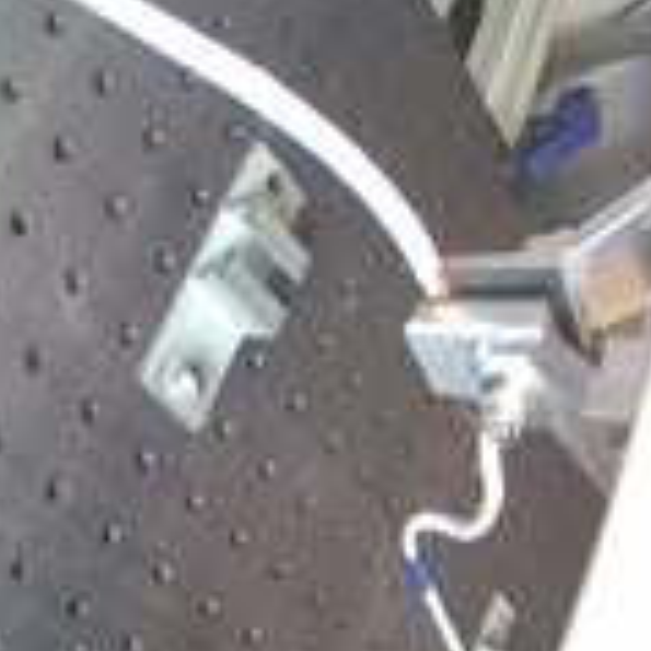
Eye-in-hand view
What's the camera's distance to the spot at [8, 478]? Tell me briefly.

17.6 centimetres or so.

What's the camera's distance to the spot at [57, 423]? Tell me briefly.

18.7 centimetres or so.

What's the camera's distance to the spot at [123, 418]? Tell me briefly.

20.3 centimetres or so.

